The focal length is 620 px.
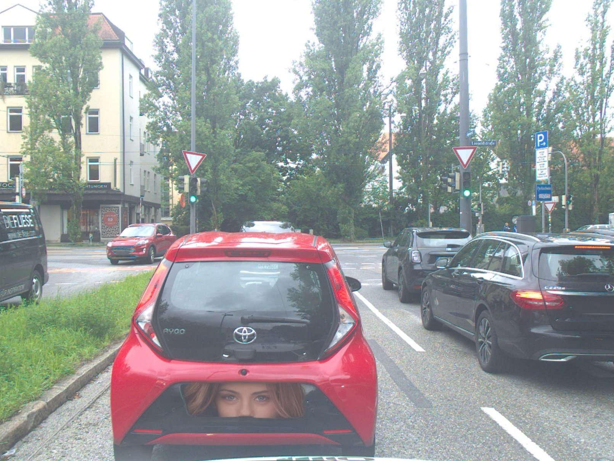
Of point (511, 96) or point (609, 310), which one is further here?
point (511, 96)

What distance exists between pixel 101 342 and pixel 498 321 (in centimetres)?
445

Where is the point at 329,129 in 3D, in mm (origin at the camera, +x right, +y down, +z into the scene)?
(1769, -7592, 48857)

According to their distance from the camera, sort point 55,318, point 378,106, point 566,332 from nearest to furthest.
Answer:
point 566,332 → point 55,318 → point 378,106

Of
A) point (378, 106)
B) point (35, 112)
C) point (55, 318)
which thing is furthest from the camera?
point (35, 112)

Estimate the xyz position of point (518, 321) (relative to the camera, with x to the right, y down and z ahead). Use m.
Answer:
(2.07, 0.85, 6.13)

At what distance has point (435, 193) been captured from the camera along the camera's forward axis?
61.2 metres

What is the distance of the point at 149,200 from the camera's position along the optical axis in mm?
74355

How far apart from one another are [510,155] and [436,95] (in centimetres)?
962

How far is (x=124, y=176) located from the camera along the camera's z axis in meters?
59.7

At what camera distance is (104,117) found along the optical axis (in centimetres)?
5856

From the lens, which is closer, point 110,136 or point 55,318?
point 55,318

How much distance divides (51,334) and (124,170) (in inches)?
2182

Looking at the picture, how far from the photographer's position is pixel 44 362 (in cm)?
583

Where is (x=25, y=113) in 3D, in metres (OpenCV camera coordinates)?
(-26.28, -10.39, 57.15)

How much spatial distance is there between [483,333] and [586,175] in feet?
194

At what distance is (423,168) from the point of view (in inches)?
2308

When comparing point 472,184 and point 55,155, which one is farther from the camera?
point 472,184

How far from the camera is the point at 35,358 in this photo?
5.89 metres

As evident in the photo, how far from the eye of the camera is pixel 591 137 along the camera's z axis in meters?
60.8

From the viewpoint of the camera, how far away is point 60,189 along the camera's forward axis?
49689 millimetres

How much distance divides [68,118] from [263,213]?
18973 mm

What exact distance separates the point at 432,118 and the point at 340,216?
1325 centimetres
